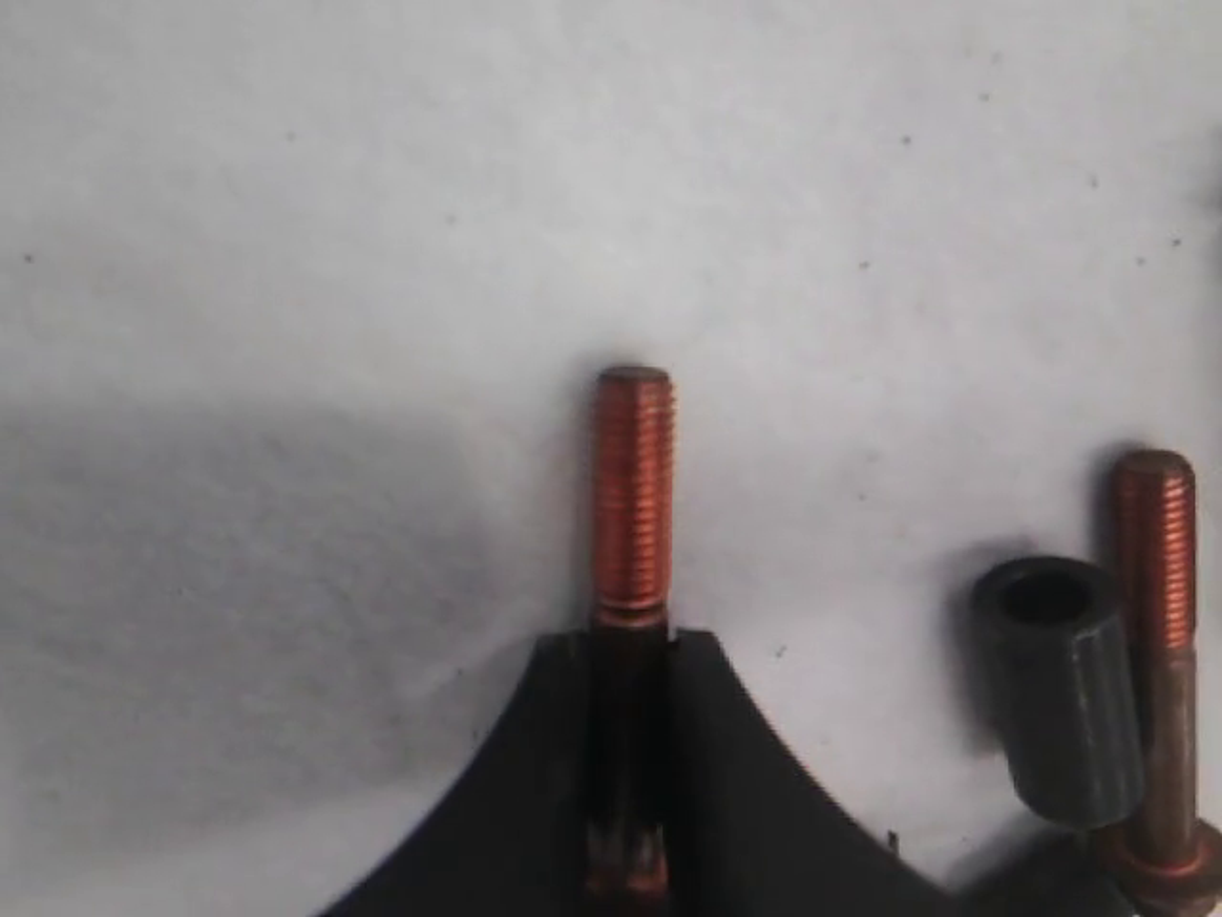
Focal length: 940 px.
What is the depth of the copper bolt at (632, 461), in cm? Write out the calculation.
Actual size ≈ 3.0 cm
Edges: (629, 627), (635, 367)
Apparent size = √((635 − 629)² + (627 − 367)²) = 260 px
Depth = focal length × actual size ÷ apparent size = 940 × 3.0 ÷ 260 = 10.8 cm
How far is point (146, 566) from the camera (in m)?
0.113
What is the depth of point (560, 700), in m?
0.099
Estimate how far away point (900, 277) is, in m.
0.113
